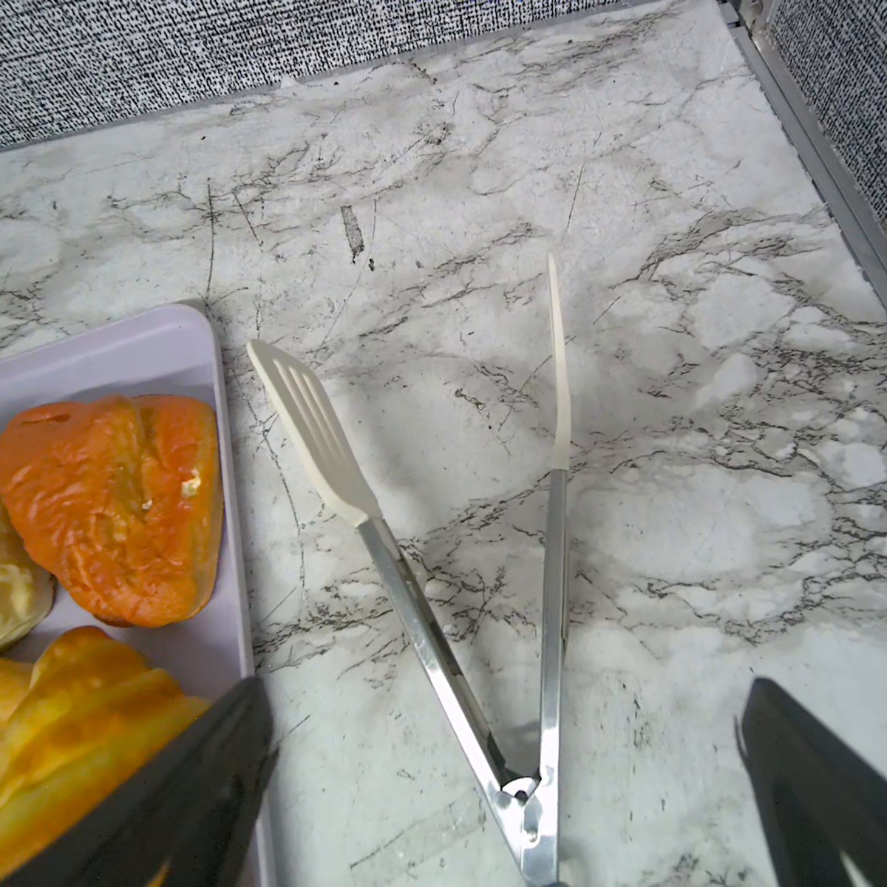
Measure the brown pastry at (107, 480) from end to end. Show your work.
Actual span ≈ 9.8 cm
Edge pixels: (101, 400), (120, 625)
Span in pixels = sqrt((120 - 101)^2 + (625 - 400)^2) = 226 px
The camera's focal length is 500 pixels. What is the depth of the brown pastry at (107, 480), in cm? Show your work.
Distance = focal length * actual span / span in pixels = 500 * 9.8 / 226 = 21.7 cm
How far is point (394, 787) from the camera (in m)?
0.21
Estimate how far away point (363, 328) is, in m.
0.29
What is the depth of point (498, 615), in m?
0.23
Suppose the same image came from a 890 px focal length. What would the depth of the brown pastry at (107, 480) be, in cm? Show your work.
Distance = focal length * actual span / span in pixels = 890 * 9.8 / 226 = 38.6 cm
